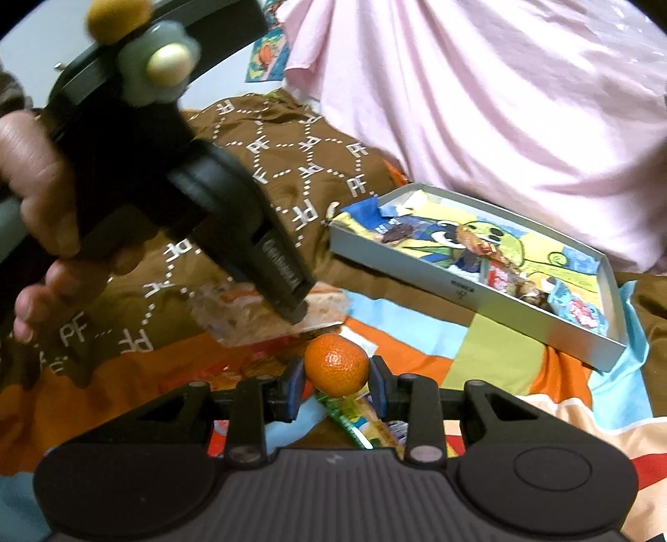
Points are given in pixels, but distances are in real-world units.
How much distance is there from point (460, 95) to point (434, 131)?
3.67 inches

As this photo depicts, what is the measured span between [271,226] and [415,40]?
2.002ft

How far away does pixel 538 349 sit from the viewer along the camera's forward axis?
0.241 metres

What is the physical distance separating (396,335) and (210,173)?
22.1cm

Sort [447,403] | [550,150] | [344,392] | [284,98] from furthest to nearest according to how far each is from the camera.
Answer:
[284,98] > [550,150] > [344,392] > [447,403]

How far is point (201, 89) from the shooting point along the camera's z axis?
2.882 ft

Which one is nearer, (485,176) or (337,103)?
(485,176)

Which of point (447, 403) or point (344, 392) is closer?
point (447, 403)

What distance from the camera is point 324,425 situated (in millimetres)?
211

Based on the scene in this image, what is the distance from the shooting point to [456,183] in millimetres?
480

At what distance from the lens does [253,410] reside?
0.074 meters

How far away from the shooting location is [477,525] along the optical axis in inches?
1.36

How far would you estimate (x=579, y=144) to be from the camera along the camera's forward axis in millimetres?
354

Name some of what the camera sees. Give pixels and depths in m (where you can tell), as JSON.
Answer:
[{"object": "bar", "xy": [267, 312]}, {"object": "red wrapper", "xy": [250, 362], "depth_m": 0.244}, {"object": "yellow packet", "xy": [367, 425], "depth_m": 0.185}]

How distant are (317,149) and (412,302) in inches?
10.23

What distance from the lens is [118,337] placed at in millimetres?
204

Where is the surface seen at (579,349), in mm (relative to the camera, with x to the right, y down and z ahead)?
(228, 56, 220)

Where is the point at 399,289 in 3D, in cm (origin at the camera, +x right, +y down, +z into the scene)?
(6.7, 0.0, 32.4)
